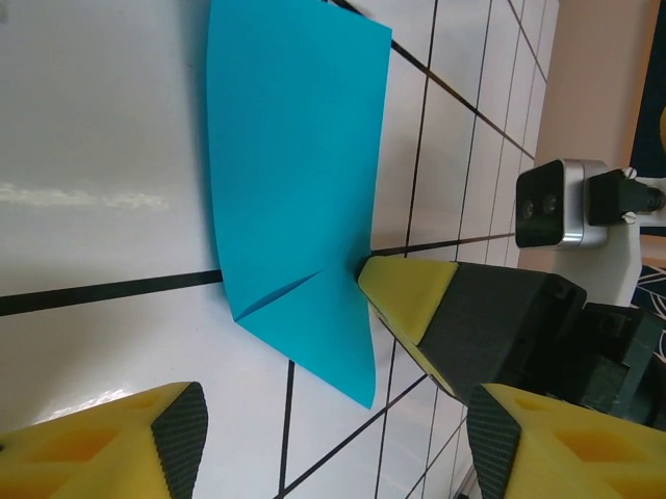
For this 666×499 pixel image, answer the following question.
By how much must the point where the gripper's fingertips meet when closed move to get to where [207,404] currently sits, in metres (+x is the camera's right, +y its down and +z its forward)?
(-0.041, 0.015, 0.038)

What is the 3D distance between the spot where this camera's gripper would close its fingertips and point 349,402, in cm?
12.6

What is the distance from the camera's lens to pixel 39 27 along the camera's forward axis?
0.079 meters

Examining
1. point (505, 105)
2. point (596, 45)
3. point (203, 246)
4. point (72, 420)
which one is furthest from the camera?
point (596, 45)

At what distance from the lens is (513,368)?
0.496 feet

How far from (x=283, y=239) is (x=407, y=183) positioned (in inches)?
4.26

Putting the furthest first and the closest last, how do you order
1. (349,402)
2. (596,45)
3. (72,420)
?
(596,45), (349,402), (72,420)

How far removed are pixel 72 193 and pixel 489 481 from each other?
0.107 m

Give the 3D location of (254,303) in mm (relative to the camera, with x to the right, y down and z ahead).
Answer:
(-26, 17, 139)

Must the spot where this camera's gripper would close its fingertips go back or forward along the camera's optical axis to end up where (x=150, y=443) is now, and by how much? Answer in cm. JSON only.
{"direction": "back", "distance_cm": 2.5}

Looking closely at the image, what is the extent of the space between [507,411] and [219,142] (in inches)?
3.81

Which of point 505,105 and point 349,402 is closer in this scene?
point 349,402

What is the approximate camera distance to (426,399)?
0.319 meters

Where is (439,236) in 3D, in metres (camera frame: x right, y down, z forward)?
(0.075, -0.011, 0.285)

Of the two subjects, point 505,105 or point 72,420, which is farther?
point 505,105

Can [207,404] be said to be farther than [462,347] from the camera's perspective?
No

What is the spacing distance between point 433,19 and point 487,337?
17.4 cm

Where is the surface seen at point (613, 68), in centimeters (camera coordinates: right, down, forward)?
(38.7, -25.2, 55.8)

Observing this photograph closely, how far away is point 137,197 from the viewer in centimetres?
10.1

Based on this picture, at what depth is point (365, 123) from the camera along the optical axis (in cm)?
17.5

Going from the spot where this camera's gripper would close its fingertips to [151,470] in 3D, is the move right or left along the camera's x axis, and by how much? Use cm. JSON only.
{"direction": "left", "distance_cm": 3.2}

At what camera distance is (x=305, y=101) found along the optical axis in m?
0.142

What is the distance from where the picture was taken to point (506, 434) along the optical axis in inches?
2.97

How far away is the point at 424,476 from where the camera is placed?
35.0 centimetres

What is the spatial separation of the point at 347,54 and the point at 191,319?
112 mm

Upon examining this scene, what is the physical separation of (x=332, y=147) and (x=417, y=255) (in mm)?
119

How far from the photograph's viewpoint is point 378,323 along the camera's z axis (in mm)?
225
